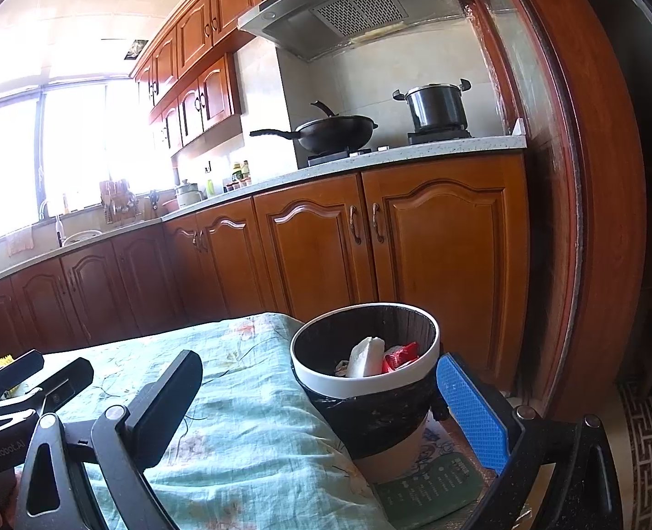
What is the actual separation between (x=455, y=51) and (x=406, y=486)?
144.7 centimetres

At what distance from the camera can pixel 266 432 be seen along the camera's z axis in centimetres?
23.4

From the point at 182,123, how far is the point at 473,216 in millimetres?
1753

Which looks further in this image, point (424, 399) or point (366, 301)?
point (366, 301)

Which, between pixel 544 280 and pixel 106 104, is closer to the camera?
pixel 544 280

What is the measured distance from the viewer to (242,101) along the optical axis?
1.253 m

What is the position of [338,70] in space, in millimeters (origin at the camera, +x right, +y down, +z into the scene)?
(69, -974, 1182)

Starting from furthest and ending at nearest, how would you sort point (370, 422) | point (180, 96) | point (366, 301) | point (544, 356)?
point (180, 96) > point (366, 301) > point (544, 356) > point (370, 422)

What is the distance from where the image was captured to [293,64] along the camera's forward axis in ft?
3.762

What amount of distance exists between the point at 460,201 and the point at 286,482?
2.208 feet

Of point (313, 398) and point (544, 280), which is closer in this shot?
point (313, 398)

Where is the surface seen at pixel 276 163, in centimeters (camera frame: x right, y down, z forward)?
(-23.2, -47.5, 126.0)

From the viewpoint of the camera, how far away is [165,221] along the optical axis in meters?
1.420

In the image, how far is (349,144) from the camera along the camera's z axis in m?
0.991

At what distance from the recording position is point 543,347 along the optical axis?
0.601 m

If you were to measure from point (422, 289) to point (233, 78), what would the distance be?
1.382 m

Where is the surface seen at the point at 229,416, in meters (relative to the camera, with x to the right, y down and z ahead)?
(-0.105, 0.166, 0.267)

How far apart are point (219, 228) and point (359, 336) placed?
0.912 m

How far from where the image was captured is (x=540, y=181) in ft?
1.998

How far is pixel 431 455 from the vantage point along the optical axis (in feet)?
1.200

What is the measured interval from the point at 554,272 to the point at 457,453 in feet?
1.696

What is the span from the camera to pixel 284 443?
218 mm

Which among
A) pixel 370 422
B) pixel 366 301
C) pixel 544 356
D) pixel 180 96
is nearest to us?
pixel 370 422
